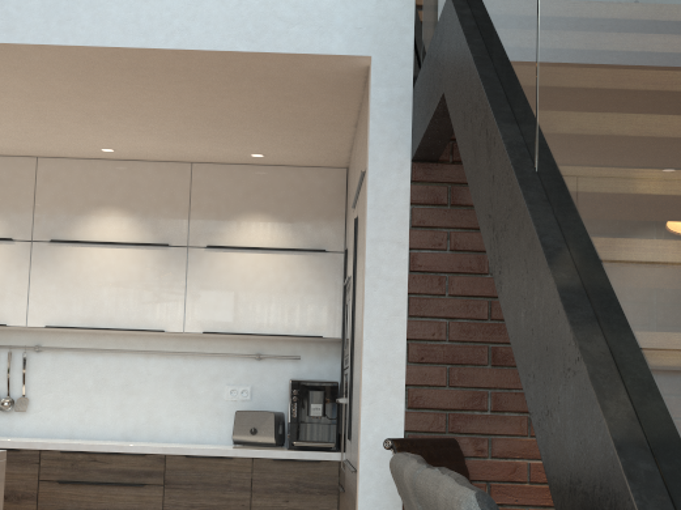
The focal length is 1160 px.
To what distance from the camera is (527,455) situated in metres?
4.20

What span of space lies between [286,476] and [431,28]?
8.87ft

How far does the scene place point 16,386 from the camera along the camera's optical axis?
6.53m

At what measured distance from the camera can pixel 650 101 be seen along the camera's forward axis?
148 centimetres

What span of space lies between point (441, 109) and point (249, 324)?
2965mm

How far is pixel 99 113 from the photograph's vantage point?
5357 millimetres

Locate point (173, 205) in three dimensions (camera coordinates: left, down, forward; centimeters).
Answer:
(92, -27, 637)

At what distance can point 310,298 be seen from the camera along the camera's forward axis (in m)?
6.33

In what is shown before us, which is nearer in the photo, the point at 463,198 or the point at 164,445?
the point at 463,198

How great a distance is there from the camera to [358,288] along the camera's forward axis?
470 centimetres

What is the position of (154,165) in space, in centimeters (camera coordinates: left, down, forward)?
(103, -50, 639)

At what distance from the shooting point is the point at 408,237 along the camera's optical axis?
169 inches

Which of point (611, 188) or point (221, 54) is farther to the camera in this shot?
point (221, 54)

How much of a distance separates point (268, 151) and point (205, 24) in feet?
5.71

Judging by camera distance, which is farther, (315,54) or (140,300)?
(140,300)

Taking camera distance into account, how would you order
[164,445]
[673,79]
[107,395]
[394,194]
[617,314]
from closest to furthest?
[673,79]
[617,314]
[394,194]
[164,445]
[107,395]

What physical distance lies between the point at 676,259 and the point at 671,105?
0.19m

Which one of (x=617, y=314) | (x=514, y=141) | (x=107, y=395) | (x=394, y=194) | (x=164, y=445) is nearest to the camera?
(x=617, y=314)

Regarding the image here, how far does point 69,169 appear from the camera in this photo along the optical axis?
20.9 feet

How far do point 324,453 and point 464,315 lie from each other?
195 cm

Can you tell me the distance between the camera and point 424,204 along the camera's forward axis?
4.31 m

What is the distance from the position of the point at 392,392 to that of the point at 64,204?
2846 millimetres

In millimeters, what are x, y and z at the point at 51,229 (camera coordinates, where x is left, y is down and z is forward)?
(1591, -141, 6328)
